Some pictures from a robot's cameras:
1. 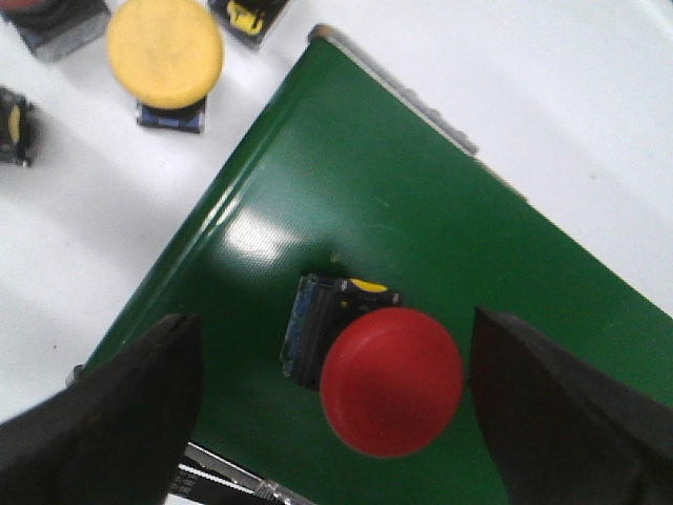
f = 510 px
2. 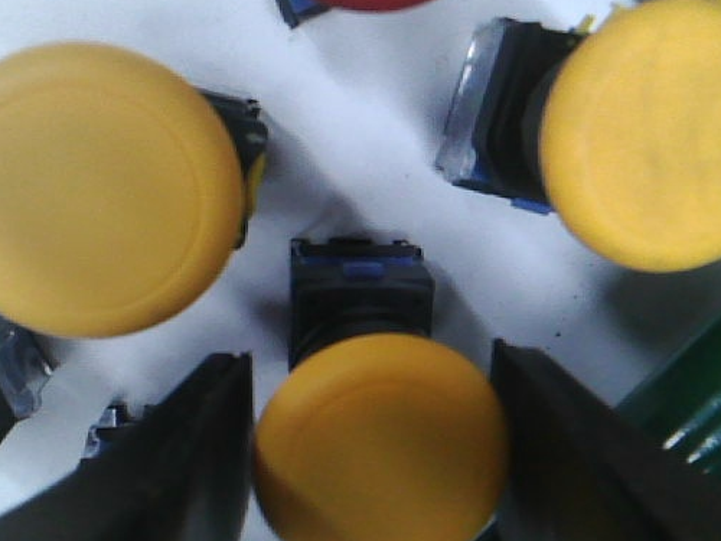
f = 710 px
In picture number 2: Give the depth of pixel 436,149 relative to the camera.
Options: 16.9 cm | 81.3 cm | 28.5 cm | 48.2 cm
16.9 cm
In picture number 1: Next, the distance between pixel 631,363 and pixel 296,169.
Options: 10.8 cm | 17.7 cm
17.7 cm
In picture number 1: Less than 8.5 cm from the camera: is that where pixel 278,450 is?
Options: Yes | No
No
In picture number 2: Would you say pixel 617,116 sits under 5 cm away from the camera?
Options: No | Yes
No
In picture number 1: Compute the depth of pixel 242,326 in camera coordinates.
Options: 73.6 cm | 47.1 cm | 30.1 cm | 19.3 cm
19.3 cm
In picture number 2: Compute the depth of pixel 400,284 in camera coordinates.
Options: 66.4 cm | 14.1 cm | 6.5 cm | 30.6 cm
14.1 cm
